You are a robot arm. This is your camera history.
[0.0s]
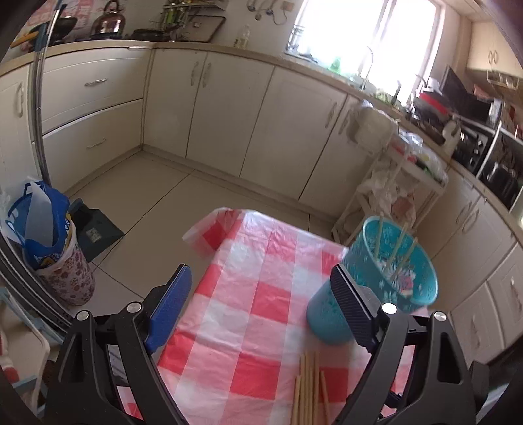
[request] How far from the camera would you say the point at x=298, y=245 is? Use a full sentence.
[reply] The camera sees the point at x=298, y=245 at a depth of 37.9 cm.
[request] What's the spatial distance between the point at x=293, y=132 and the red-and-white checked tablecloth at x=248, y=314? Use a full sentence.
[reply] As the crow flies, the point at x=293, y=132 to the red-and-white checked tablecloth at x=248, y=314 is 91.8 cm.
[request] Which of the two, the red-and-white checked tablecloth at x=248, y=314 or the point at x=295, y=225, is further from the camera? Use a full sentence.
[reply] When the red-and-white checked tablecloth at x=248, y=314 and the point at x=295, y=225 are compared by camera distance, the farther is the point at x=295, y=225.
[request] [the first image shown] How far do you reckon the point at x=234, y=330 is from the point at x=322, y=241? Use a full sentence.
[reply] Between the point at x=234, y=330 and the point at x=322, y=241, the distance is 26.7 cm.
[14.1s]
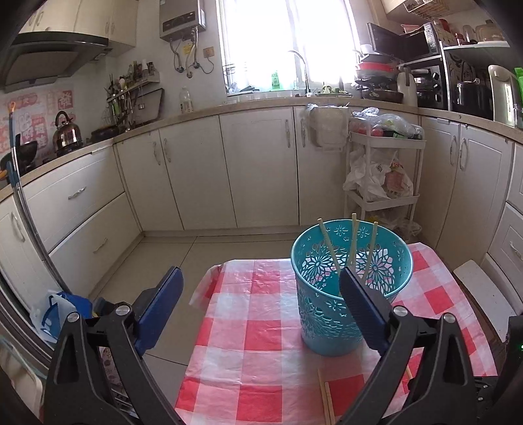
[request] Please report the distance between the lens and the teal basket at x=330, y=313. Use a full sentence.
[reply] The depth of the teal basket at x=330, y=313 is 16.1 cm.
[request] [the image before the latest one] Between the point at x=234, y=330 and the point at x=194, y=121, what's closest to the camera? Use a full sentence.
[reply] For the point at x=234, y=330 versus the point at x=194, y=121, closer to the camera is the point at x=234, y=330.
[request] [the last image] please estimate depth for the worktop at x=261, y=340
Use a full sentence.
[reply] Seen from the camera, the worktop at x=261, y=340 lies at a depth of 26.1 cm.
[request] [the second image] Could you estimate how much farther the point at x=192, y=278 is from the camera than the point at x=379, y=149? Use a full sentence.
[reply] Relative to the camera, the point at x=192, y=278 is deeper than the point at x=379, y=149 by 27.0 cm.
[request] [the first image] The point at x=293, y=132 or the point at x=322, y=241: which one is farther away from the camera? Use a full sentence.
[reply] Of the point at x=293, y=132 and the point at x=322, y=241, the one farther from the camera is the point at x=293, y=132.
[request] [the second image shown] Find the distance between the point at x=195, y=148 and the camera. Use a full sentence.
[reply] The point at x=195, y=148 is at a depth of 102.7 cm.
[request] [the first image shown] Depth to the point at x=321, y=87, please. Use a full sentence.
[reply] The distance between the lens and the point at x=321, y=87 is 79.3 cm.
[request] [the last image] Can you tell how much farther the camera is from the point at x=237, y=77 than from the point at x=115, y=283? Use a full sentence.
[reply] The distance from the camera to the point at x=237, y=77 exceeds that to the point at x=115, y=283 by 38.6 cm.
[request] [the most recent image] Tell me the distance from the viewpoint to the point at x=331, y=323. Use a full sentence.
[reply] The range from the camera to the point at x=331, y=323 is 17.0 cm.
